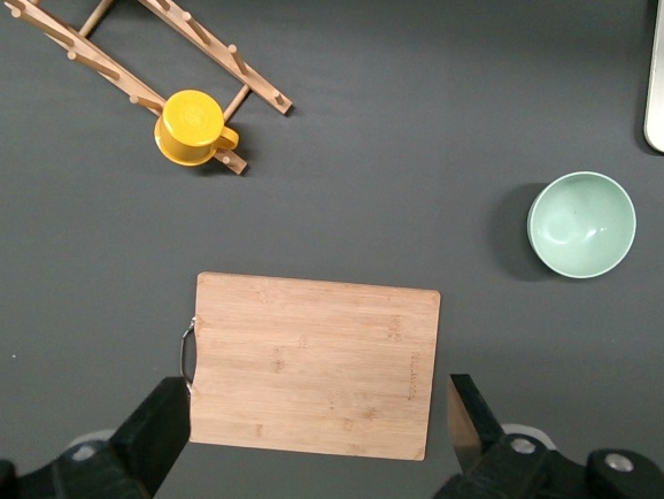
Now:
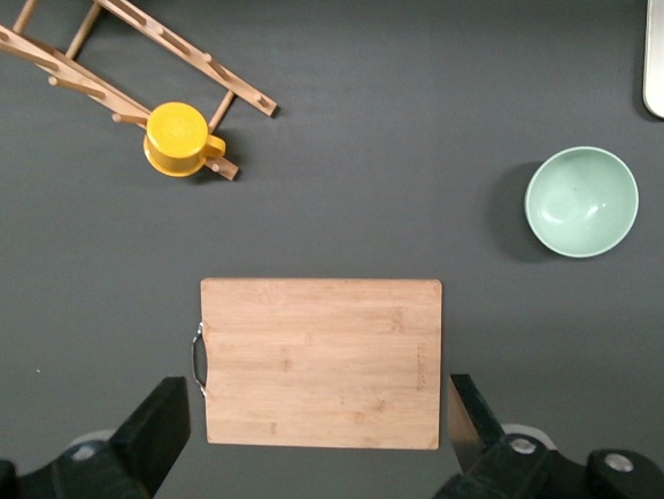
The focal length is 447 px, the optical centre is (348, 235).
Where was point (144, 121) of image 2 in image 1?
[157, 106]
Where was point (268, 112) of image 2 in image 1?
[282, 109]
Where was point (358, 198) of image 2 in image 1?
[365, 203]
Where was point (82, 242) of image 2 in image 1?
[76, 224]
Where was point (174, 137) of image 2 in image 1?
[189, 125]
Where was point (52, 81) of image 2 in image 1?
[71, 55]
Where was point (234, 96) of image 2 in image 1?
[250, 90]
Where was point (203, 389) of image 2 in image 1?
[190, 385]
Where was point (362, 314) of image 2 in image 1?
[359, 319]
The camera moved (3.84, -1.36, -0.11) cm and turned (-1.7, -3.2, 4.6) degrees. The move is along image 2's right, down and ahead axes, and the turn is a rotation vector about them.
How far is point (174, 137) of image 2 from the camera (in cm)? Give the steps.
Match in image 1: (189, 125)
Lens distortion: small
Without the rotation = (189, 125) rotated by (1.7, 3.2, -4.6) degrees = (207, 125)
Shift in x = 207 - 174 = 33 px
Pixels from centre = 207 - 348 = -141 px
Depth = (focal length * move right - pixels from centre * move ahead) / shift = (447 * 3.84 - (-141) * (-0.11)) / 33 = (1716.48 - 15.51) / 33 = 1700.97 / 33 = 51.5 cm
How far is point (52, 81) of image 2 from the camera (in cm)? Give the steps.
Match in image 1: (71, 55)
Lens distortion: small
Without the rotation = (71, 55) rotated by (1.7, 3.2, -4.6) degrees = (88, 67)
Shift in x = 88 - 52 = 36 px
Pixels from centre = 88 - 348 = -260 px
Depth = (focal length * move right - pixels from centre * move ahead) / shift = (447 * 3.84 - (-260) * (-0.11)) / 36 = (1716.48 - 28.6) / 36 = 1687.88 / 36 = 46.9 cm
